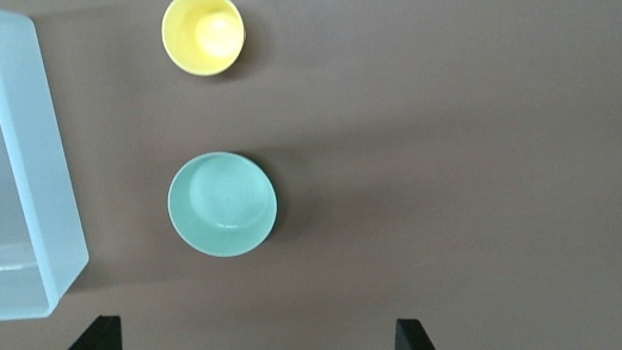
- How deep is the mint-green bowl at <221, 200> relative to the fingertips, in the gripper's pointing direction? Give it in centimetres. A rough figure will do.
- 39 cm
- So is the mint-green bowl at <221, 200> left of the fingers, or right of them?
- Left
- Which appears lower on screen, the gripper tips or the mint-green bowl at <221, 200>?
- The gripper tips
